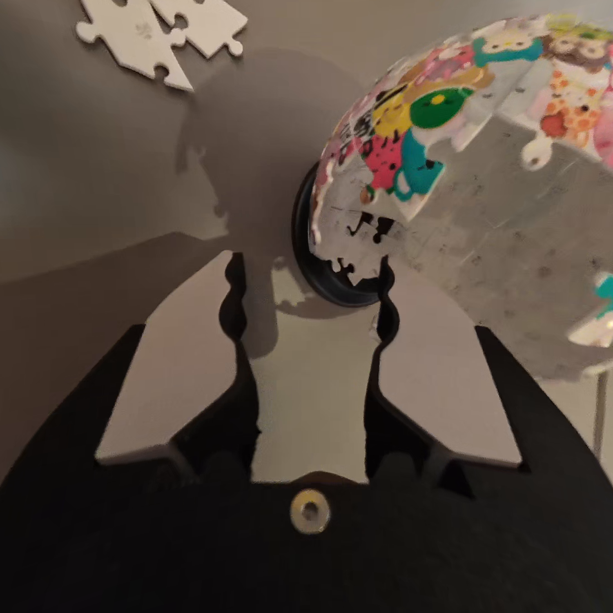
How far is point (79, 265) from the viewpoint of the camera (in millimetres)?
128

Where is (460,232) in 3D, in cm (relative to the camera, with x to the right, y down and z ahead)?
(3.9, -1.9, 8.1)

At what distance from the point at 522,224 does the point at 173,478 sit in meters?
0.092

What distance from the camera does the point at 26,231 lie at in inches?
4.65

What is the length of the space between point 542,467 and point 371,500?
0.033 m

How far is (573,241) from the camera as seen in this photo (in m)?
0.071

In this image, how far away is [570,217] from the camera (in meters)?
0.069

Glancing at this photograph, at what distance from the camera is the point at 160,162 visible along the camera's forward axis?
0.133m

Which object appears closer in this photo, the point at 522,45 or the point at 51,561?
the point at 51,561

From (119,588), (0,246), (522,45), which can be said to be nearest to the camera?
(119,588)

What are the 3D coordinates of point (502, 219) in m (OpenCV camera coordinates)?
(0.047, -0.021, 0.076)

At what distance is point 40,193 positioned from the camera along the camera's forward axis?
11.7cm

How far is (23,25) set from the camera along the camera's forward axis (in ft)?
0.345

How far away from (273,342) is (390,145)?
4.65 inches

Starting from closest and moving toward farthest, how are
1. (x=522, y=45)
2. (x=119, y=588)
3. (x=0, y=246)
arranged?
(x=119, y=588) < (x=522, y=45) < (x=0, y=246)

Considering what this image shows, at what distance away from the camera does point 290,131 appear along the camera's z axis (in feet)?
0.513

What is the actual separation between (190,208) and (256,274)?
0.043m

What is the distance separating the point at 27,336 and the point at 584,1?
1.470 feet

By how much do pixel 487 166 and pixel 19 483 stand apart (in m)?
0.109

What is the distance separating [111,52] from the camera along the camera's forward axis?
0.117 meters

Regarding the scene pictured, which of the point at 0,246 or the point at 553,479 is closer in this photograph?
the point at 553,479

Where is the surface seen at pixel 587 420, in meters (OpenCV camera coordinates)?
(0.346, 0.137, 0.407)

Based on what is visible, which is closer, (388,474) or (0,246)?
(388,474)
